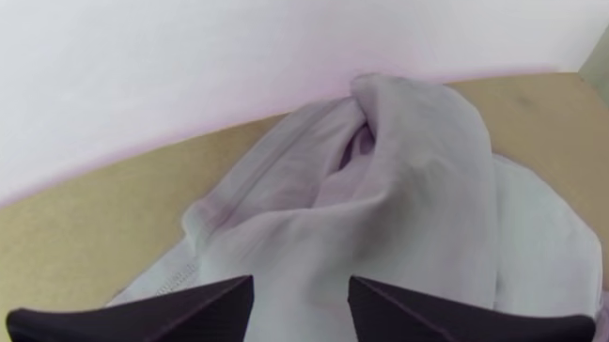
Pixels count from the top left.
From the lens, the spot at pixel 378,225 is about 138 millimetres away.
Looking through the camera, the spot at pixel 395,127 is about 168 millimetres away.
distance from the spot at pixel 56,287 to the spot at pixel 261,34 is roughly 192 millimetres
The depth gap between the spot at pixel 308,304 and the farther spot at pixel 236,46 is 56 millimetres.
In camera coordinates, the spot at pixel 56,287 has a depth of 136 millimetres.
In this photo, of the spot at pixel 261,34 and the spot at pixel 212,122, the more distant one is the spot at pixel 212,122.
